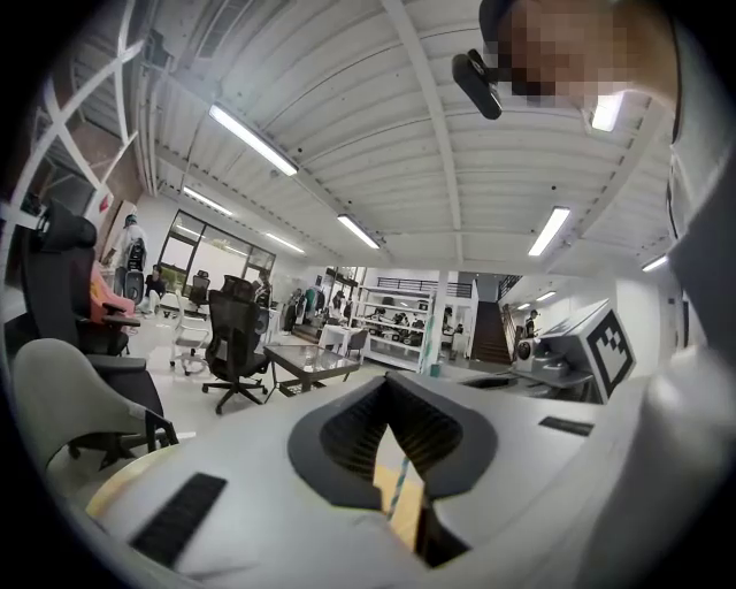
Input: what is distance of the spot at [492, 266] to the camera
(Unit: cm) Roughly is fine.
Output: Approximately 350 centimetres.
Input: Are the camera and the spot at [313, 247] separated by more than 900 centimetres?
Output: no
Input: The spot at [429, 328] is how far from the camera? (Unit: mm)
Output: Roughly 3651 millimetres.
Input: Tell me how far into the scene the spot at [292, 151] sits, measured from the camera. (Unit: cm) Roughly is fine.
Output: Close to 167 centimetres.
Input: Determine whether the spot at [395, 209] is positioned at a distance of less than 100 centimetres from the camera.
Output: no
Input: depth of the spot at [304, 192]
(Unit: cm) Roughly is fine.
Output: 250 centimetres, roughly.
